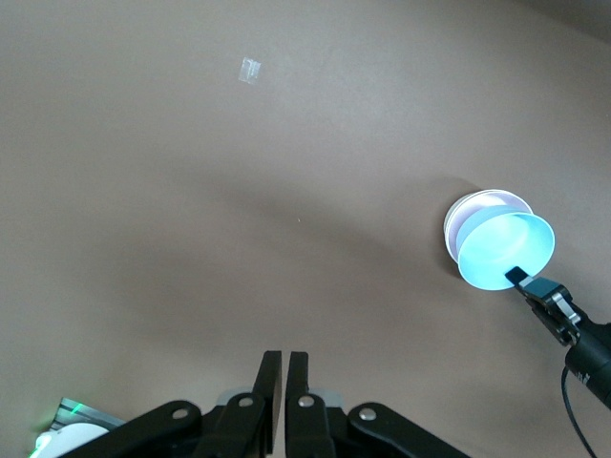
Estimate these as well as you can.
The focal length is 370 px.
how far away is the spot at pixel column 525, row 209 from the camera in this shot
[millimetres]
523mm.

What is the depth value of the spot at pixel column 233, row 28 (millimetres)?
487mm.

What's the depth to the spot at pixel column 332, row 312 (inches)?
23.9in.

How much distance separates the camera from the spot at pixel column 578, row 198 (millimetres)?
532mm.

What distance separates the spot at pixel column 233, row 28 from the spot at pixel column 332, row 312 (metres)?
0.442m.

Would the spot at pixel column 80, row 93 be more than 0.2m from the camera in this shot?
Yes.

